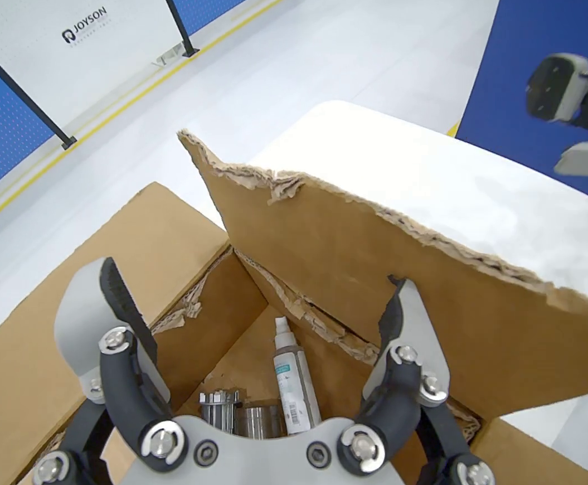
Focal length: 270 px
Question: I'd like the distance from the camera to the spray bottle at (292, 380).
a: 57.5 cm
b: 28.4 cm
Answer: b

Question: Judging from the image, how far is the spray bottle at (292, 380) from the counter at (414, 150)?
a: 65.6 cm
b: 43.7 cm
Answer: b

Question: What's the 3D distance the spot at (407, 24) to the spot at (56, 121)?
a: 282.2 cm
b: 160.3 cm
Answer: a

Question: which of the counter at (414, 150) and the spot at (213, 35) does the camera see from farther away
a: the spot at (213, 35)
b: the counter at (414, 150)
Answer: a

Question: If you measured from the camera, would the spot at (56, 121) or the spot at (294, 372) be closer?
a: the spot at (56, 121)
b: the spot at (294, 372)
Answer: b

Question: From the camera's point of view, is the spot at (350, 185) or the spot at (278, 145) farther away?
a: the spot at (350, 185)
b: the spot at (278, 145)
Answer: b

